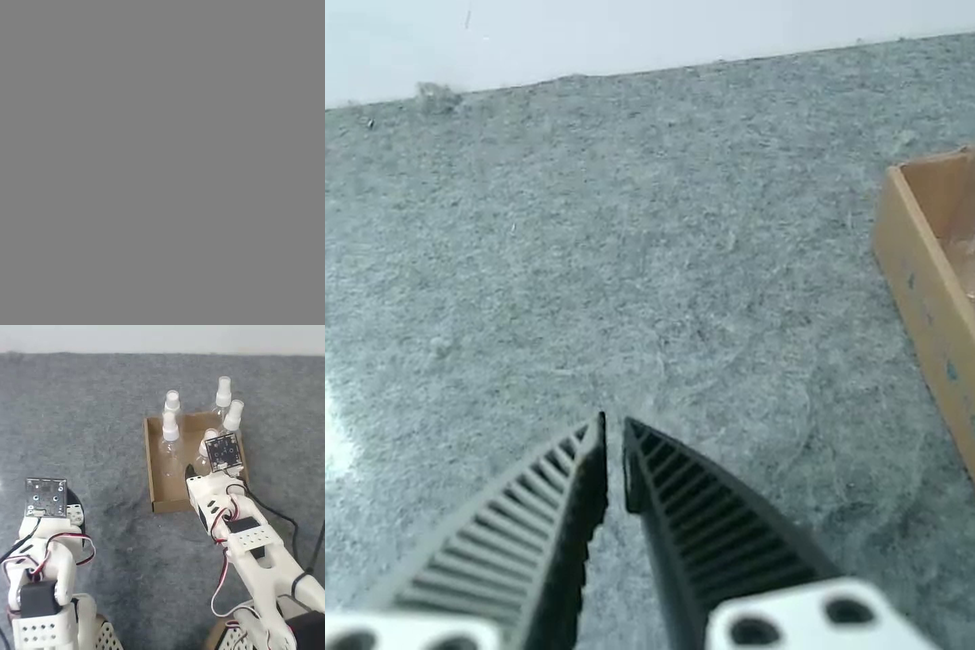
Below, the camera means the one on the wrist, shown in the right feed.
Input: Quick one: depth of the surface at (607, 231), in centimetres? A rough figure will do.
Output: 37cm
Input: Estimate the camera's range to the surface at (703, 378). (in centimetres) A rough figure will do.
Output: 30cm
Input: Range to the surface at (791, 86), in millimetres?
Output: 429mm
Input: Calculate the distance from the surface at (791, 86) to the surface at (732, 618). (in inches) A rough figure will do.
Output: 17in
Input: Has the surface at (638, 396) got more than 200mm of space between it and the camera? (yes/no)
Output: Yes
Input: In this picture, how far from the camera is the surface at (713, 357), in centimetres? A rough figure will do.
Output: 30cm
